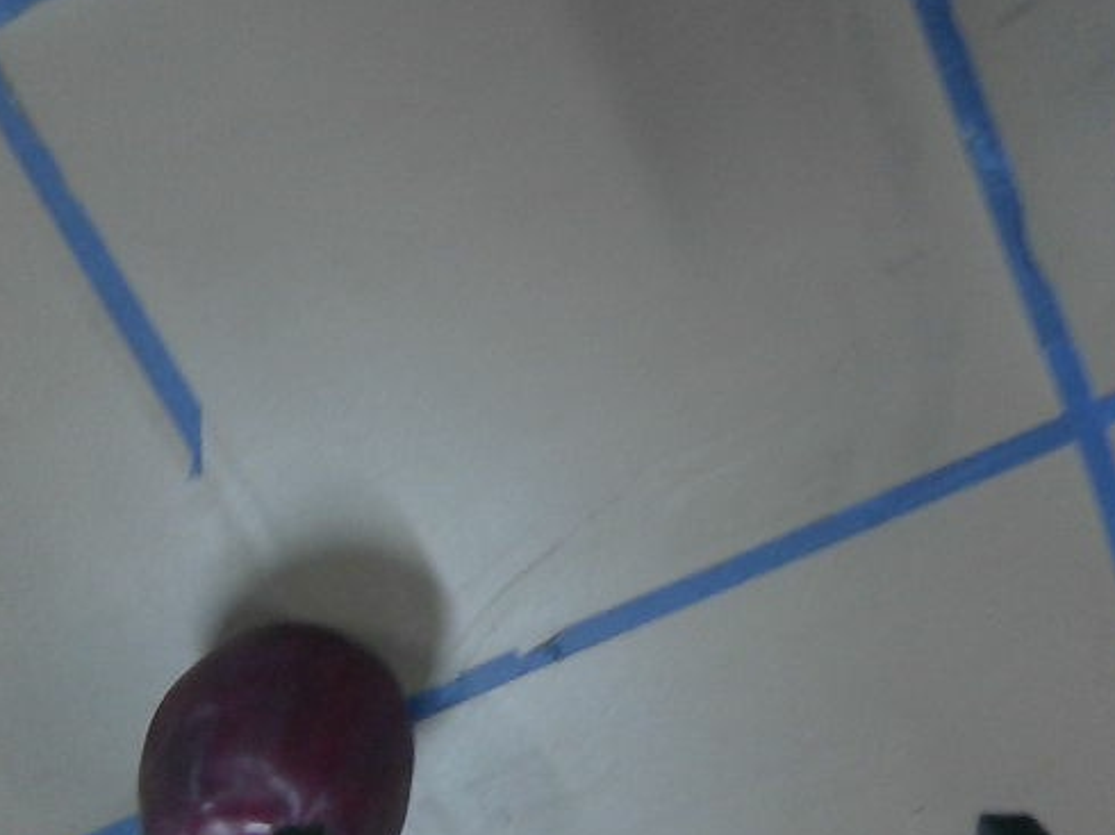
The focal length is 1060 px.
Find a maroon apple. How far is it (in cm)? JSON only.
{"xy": [283, 731], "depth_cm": 27.5}
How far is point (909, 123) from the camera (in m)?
0.29
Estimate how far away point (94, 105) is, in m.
0.29
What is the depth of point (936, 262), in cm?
30.4
